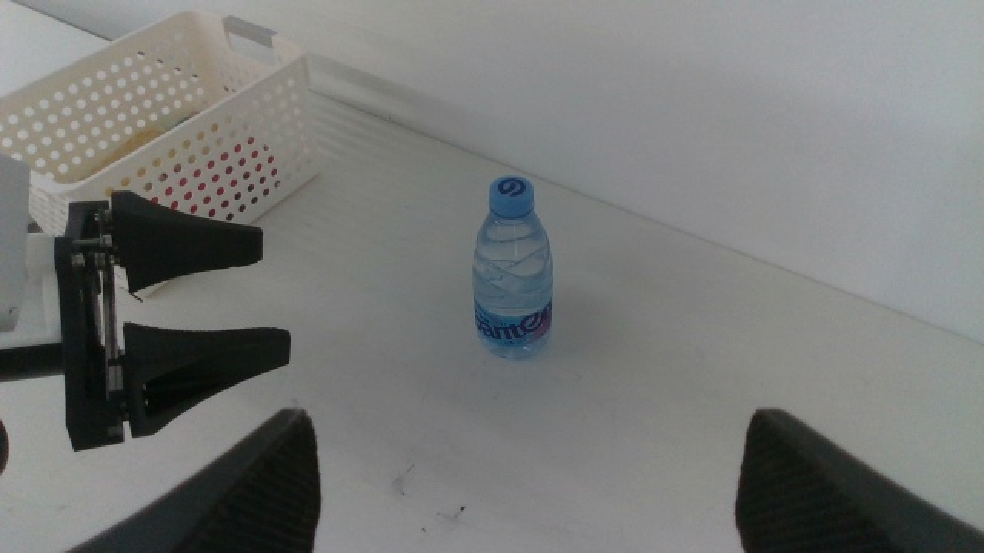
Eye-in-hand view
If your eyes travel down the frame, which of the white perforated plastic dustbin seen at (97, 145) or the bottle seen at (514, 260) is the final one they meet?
The bottle
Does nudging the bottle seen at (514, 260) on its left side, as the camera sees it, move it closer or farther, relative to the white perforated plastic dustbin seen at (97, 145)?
Farther
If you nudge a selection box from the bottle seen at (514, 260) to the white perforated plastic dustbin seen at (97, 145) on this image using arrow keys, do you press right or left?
Left
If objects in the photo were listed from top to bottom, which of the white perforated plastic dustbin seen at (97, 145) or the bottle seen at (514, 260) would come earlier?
The white perforated plastic dustbin
